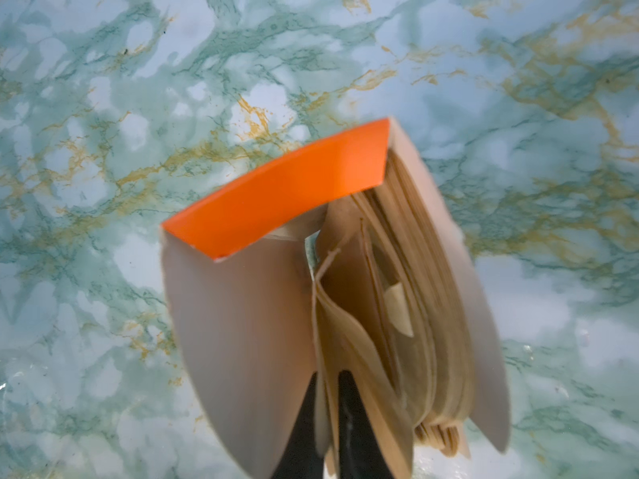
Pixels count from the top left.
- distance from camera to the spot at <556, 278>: 131 mm
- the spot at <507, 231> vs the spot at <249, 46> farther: The spot at <249, 46>
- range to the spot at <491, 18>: 143 mm
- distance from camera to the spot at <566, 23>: 132 mm
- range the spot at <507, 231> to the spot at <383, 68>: 114 mm
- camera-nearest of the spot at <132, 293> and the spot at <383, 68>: The spot at <383, 68>
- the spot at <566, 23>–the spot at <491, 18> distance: 37 mm
